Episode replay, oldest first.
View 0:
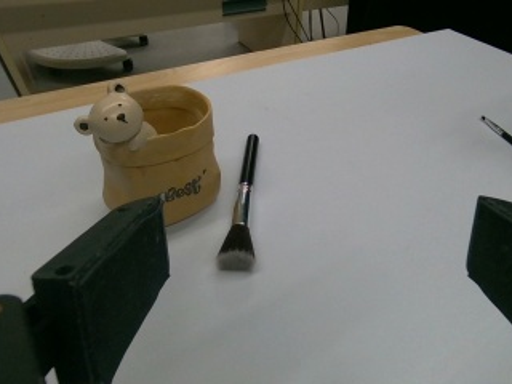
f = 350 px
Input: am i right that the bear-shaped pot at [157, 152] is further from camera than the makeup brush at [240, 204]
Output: no
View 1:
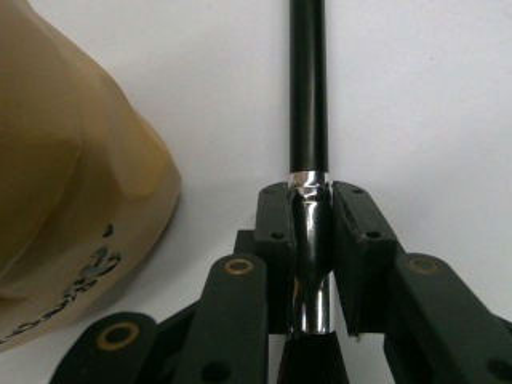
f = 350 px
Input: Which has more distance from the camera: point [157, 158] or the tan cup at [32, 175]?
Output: point [157, 158]
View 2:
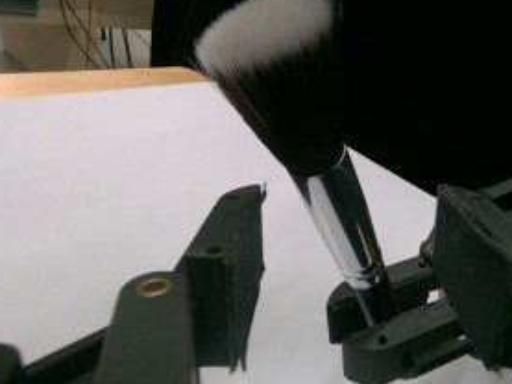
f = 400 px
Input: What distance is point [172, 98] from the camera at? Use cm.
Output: about 50.1 centimeters
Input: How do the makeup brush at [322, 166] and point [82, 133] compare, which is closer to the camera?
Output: the makeup brush at [322, 166]
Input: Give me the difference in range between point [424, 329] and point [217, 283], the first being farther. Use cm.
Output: about 4.6 centimeters
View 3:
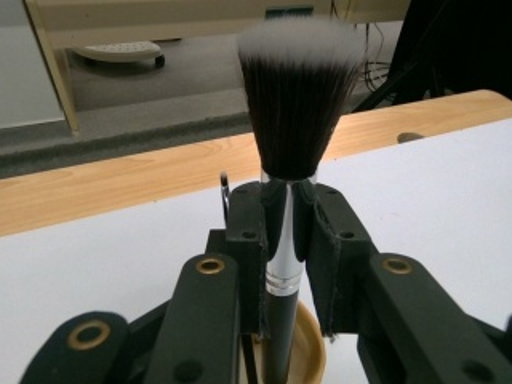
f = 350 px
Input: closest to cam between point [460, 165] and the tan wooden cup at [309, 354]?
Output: the tan wooden cup at [309, 354]
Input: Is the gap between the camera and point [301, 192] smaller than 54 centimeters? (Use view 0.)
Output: yes
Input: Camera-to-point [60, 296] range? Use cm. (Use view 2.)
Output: about 23.8 centimeters
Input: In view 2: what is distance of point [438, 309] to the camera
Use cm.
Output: about 12.2 centimeters
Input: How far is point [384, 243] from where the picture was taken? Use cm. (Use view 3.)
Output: about 31.6 centimeters
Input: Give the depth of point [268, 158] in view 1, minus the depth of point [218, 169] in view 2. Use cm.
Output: -27.9 centimeters
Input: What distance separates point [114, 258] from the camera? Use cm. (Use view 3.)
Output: about 27.8 centimeters
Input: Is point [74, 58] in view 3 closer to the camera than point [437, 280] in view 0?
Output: no
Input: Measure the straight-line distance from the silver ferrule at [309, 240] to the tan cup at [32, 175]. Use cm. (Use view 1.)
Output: about 6.0 centimeters
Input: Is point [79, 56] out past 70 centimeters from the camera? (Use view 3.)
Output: yes
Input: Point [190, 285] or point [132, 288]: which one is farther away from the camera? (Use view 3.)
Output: point [132, 288]
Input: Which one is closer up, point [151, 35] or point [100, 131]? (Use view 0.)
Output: point [100, 131]
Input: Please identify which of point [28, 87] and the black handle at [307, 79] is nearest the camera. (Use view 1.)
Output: point [28, 87]
